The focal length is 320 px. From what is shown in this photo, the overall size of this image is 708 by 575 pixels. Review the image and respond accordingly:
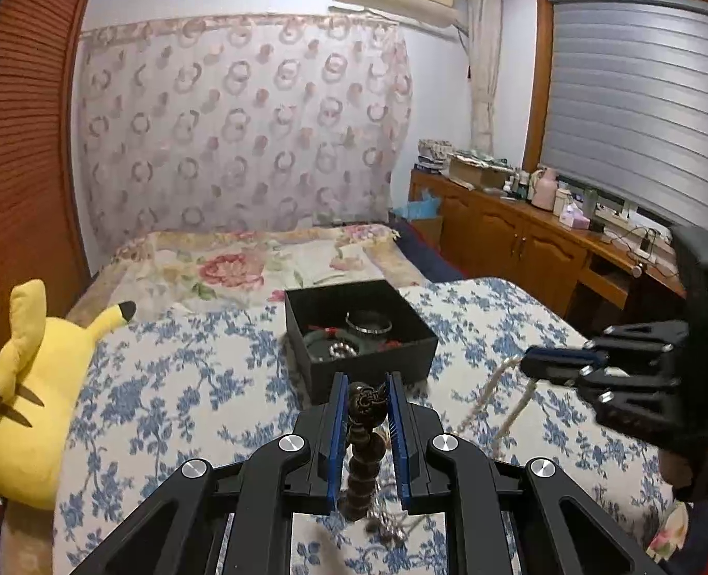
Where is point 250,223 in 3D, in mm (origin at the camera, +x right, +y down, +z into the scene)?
(-714, -443, 2094)

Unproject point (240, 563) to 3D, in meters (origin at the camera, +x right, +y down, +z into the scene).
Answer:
(-0.022, 0.050, 0.039)

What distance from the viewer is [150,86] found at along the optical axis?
1.384 meters

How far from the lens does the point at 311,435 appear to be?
0.275 ft

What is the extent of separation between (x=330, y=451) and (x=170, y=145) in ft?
7.100

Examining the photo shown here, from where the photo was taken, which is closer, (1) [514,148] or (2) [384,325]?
(2) [384,325]

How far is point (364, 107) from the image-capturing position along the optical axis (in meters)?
1.956

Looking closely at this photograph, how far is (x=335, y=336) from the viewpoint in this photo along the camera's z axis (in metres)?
0.371

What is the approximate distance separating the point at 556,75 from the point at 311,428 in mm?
2342

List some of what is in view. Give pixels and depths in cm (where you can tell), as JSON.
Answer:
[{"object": "dark brown bead bracelet", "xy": [366, 437]}, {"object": "patterned curtain", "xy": [245, 121], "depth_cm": 176.1}, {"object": "yellow plush toy", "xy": [32, 391]}, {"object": "open black box", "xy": [364, 339], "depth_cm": 36.1}, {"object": "blue floral bedspread", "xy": [188, 396], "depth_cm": 27.5}, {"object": "brown slatted wardrobe", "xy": [12, 158]}]

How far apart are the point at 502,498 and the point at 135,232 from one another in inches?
92.13

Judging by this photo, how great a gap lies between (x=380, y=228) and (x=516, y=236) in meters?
0.714

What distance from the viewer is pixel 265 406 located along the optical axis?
279 mm

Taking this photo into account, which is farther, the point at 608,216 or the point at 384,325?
the point at 608,216

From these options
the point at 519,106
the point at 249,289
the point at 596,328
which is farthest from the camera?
the point at 519,106

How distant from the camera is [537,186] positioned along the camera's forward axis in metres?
1.516

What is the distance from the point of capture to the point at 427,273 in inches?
48.14

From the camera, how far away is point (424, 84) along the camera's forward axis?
2.005 metres
